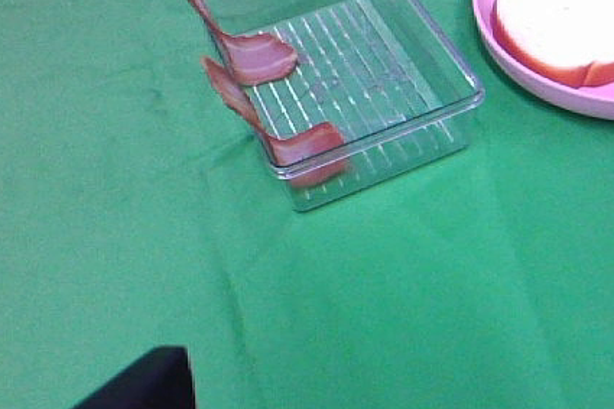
To be level with the bacon at 257,57, the gripper must still advance 404 millimeters.
Centering the tool tip on the bacon at 257,57 calls for a sideways translation of 97 millimeters left.
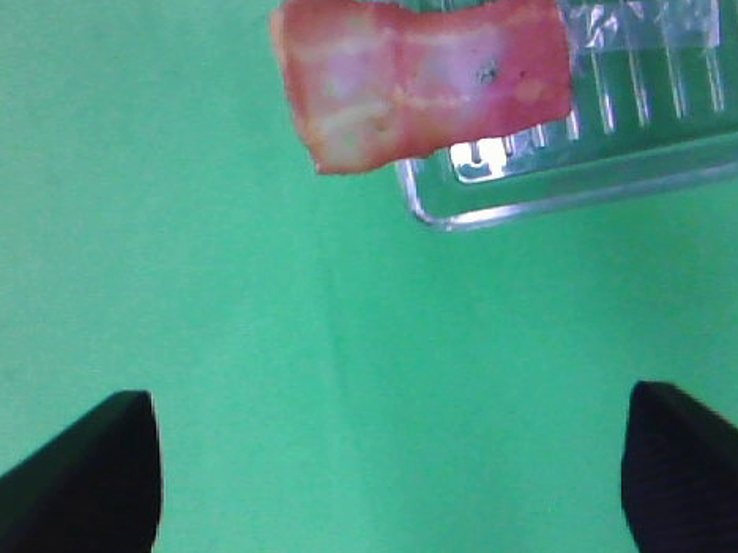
To be level with the bacon, the gripper must still advance 103 millimeters.
Centering the tool tip on the bacon calls for a sideways translation of 2 millimeters right.
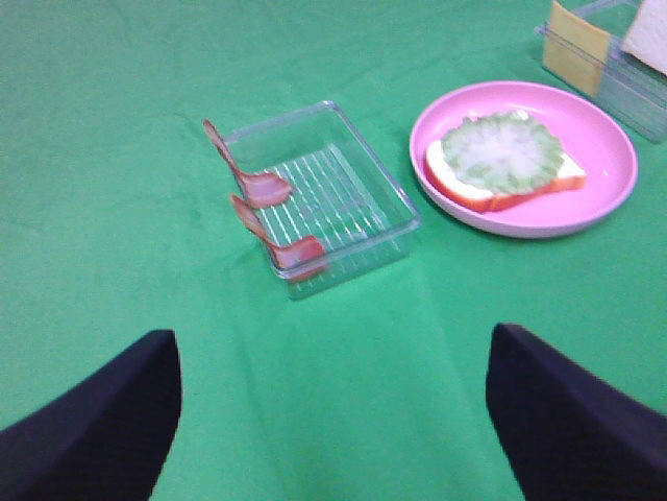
To be level with the bacon at 265,188, the gripper must still advance 408 millimeters.
Centering the tool tip on the bread slice at 475,198 calls for a sideways translation of 140 millimeters right.
